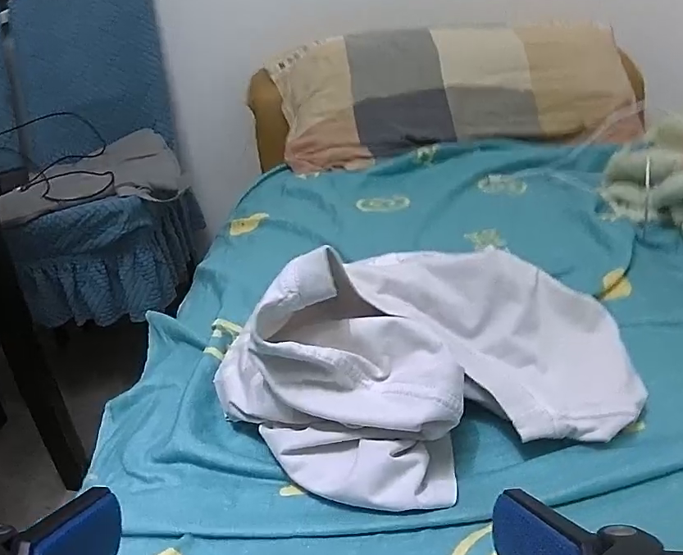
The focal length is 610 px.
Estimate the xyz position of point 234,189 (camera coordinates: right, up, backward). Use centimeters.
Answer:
(-24.9, 21.0, -142.3)

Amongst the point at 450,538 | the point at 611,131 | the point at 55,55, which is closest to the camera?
the point at 450,538

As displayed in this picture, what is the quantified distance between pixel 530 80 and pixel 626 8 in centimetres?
43.0

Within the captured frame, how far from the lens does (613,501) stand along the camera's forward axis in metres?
0.312

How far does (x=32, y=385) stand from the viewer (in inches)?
34.02

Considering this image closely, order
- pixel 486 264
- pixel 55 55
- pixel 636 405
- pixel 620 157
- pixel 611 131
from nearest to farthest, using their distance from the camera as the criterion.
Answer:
1. pixel 636 405
2. pixel 486 264
3. pixel 620 157
4. pixel 611 131
5. pixel 55 55

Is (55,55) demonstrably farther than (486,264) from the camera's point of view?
Yes

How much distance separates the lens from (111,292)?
1.079m

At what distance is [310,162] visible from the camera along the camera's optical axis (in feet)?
3.469

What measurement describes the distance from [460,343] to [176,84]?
1165mm

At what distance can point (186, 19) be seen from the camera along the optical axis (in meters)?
1.285

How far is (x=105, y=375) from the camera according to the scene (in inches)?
50.79

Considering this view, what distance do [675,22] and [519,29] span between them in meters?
0.463

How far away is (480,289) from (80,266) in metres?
0.868

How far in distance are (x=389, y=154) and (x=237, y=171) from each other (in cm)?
50.6

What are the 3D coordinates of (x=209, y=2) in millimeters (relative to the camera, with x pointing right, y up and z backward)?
(-288, 630, -1268)

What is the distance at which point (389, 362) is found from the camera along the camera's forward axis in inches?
14.47

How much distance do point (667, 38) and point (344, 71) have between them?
0.796m

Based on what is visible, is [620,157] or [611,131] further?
[611,131]

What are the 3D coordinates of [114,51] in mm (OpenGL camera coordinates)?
(-507, 531, -1266)

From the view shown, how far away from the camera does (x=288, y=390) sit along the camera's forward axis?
1.158ft

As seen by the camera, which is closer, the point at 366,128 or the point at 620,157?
the point at 620,157

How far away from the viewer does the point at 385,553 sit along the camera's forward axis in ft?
0.974
